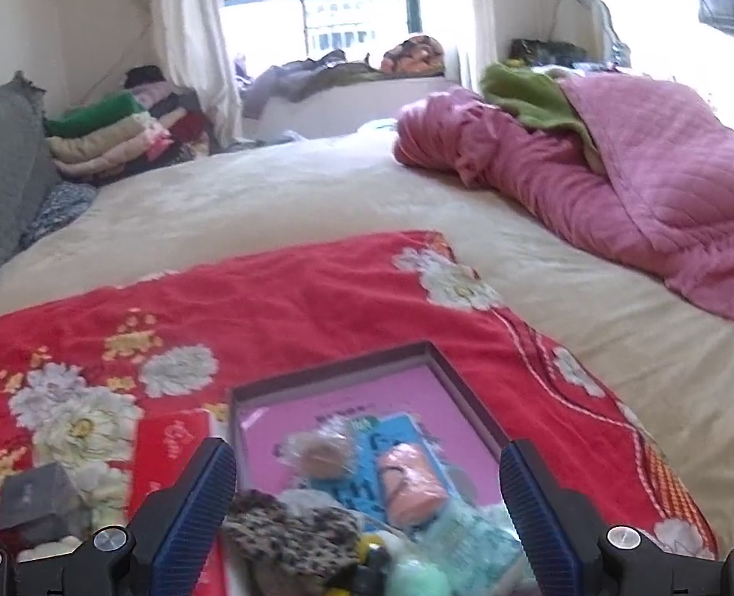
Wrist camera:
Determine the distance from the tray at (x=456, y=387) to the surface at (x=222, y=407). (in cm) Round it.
25 cm
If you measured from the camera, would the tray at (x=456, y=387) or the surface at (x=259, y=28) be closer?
the tray at (x=456, y=387)
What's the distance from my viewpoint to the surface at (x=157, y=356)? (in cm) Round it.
58 cm
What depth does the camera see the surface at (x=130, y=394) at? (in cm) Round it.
51 cm
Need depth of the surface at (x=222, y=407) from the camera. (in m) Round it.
0.48 m
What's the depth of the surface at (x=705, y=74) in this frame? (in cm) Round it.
168 cm
